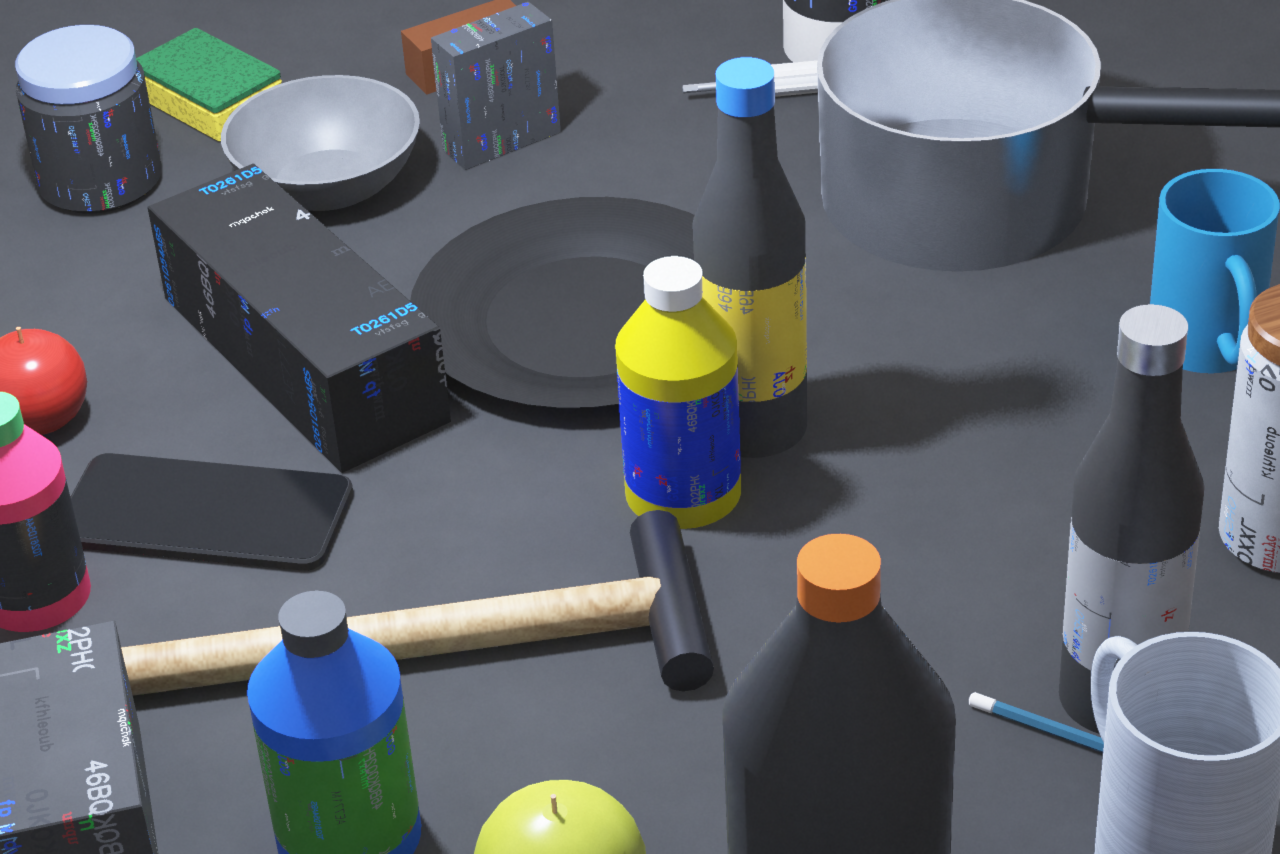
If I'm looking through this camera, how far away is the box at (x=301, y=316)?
about 1.51 m
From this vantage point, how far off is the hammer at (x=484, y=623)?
about 1.38 m
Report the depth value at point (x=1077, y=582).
about 1.28 m
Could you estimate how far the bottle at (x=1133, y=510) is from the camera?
about 1.24 m
